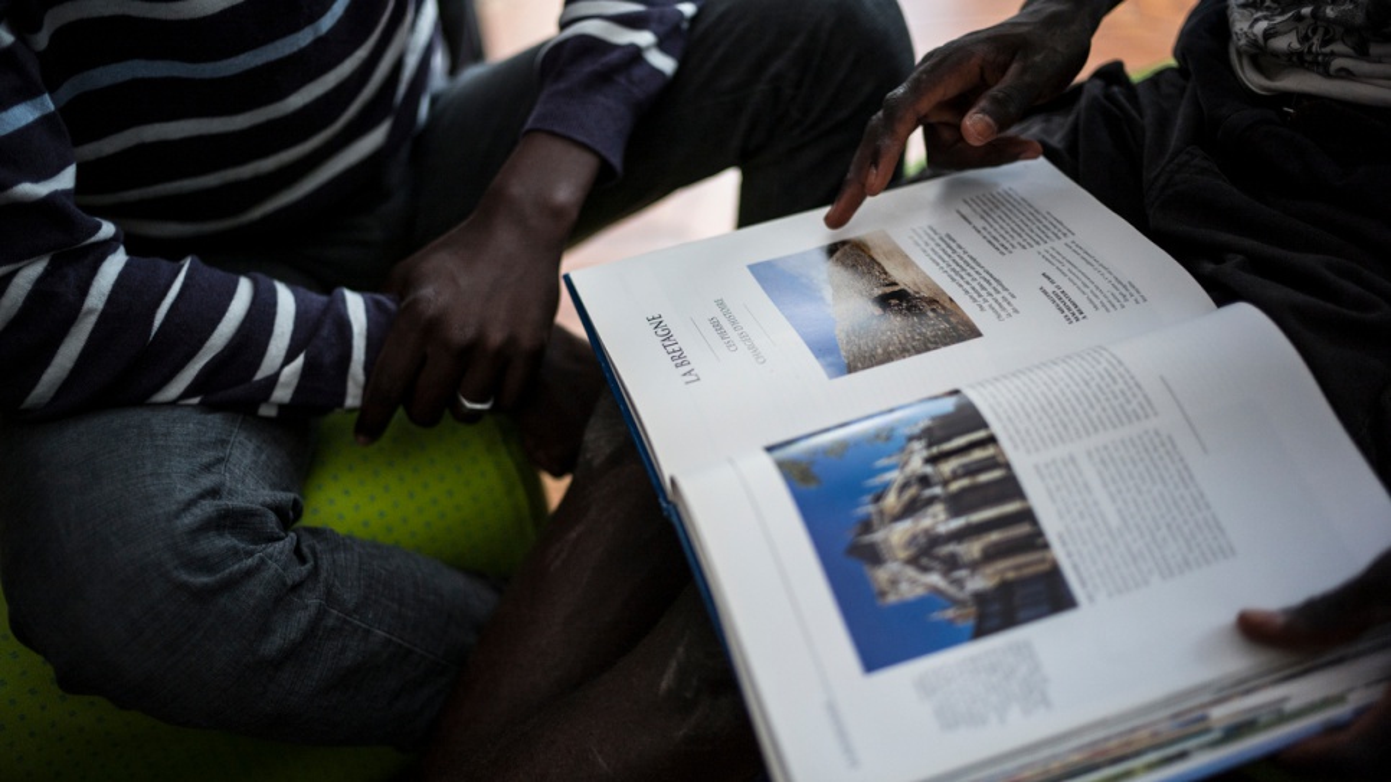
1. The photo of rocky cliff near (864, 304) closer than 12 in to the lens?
no
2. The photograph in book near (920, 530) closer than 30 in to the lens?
yes
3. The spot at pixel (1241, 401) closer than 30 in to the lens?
yes
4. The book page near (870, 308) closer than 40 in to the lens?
yes
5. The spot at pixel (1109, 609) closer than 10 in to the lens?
no
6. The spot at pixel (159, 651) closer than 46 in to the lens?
yes
